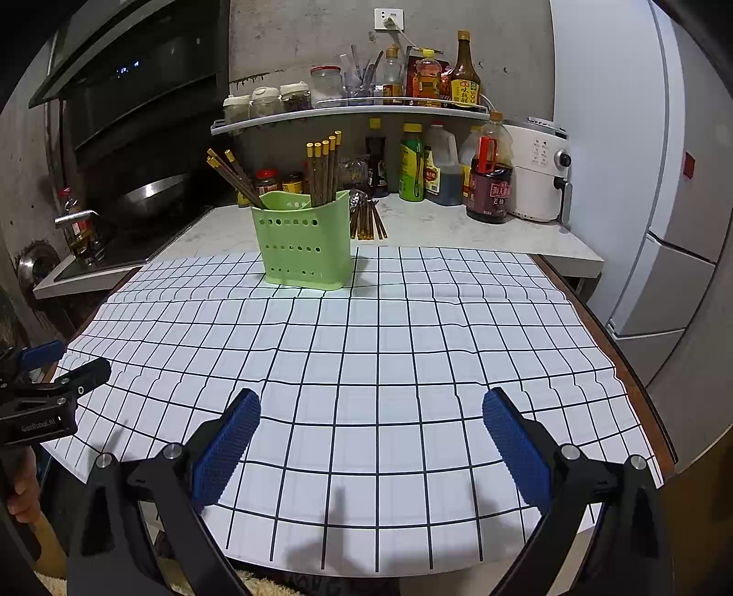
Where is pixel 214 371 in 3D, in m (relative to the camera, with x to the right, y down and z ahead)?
(-0.185, 0.069, 0.294)

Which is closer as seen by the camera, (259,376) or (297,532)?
(297,532)

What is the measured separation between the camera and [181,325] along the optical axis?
14.15 inches

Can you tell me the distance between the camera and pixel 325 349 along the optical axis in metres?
0.325

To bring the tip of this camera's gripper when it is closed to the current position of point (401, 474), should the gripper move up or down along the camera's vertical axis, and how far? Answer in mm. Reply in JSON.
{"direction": "down", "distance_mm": 97}

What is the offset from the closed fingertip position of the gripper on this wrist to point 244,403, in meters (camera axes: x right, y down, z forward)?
(-0.050, -0.002, -0.031)

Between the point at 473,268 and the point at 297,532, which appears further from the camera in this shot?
the point at 473,268

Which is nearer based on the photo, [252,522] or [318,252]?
[252,522]

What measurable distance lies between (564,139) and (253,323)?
85.8cm

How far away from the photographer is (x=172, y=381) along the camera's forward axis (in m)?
0.276

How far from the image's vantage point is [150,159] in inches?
27.61

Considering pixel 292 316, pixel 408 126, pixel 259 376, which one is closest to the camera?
pixel 259 376

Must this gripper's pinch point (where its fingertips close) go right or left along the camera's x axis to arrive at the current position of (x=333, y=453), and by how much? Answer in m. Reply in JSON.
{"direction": "left", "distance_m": 0.034}

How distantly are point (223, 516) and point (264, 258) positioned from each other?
364mm

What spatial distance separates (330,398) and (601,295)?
740mm

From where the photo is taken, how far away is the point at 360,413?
10.11 inches

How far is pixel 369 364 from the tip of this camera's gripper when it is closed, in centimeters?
17.7

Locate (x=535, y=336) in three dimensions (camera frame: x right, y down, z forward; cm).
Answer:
(22.1, 3.1, 33.2)

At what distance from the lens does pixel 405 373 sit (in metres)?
0.295

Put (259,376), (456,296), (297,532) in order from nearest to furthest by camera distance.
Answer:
(297,532) < (259,376) < (456,296)

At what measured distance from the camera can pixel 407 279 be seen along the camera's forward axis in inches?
17.32

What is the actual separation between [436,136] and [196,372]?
809 mm

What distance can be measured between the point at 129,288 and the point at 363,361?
54.8cm

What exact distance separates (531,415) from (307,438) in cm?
21.9

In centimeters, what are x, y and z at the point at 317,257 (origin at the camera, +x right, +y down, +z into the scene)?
(-7.7, -8.0, 39.6)

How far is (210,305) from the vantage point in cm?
39.2

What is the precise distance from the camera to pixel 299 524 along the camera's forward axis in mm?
171
